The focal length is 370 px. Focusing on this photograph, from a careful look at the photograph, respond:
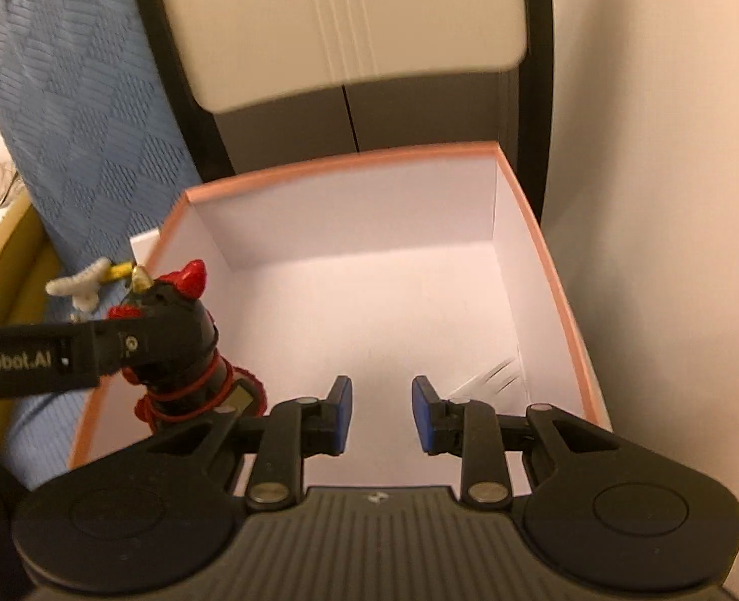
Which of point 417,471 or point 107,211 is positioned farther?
point 107,211

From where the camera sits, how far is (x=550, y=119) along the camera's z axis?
269 millimetres

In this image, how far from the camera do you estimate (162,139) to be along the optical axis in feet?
1.053

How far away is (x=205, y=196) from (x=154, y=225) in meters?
0.160

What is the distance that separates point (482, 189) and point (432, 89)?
48.9 centimetres

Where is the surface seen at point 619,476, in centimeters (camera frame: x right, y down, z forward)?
(4.6, 3.3, 5.1)

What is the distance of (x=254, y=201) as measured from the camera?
1.090 ft

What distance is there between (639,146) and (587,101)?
0.130 metres

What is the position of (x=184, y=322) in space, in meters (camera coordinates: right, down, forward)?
(-0.076, 0.009, 0.136)

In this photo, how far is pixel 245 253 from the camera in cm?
38.3

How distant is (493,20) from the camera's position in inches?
8.59

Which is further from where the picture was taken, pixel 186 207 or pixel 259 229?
pixel 259 229

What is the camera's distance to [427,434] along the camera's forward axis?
97 mm

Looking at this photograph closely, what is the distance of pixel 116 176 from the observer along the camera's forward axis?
0.363 meters

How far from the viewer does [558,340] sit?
0.622ft

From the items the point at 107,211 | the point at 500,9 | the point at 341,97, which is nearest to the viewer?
the point at 500,9

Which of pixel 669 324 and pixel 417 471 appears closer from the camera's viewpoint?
pixel 417 471

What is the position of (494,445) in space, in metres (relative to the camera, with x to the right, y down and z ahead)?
(0.027, 0.031, 0.071)

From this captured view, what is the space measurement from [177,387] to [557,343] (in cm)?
20.0

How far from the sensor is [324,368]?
31.1 cm

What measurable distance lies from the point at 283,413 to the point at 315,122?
0.763m

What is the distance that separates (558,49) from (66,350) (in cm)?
61.7

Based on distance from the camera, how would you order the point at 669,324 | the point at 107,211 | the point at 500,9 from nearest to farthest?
1. the point at 500,9
2. the point at 669,324
3. the point at 107,211
